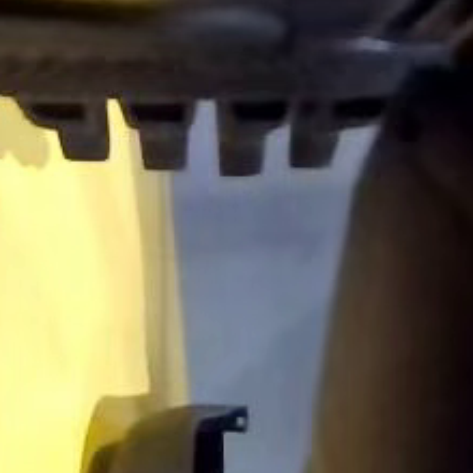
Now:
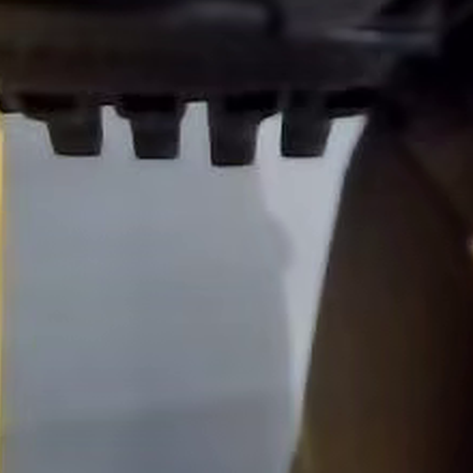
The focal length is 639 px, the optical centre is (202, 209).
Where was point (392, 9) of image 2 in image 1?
on the gripper
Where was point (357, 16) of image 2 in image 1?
on the gripper
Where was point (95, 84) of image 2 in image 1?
on the gripper
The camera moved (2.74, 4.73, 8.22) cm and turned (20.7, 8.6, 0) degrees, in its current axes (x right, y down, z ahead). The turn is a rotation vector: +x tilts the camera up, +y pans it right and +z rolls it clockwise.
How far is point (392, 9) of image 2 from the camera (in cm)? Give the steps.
Match in image 1: it moves with the camera, so can't triangulate
Depth by eye ≈ 5.5 cm
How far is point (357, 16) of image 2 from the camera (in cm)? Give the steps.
Match in image 1: it moves with the camera, so can't triangulate
Depth by eye ≈ 5.6 cm
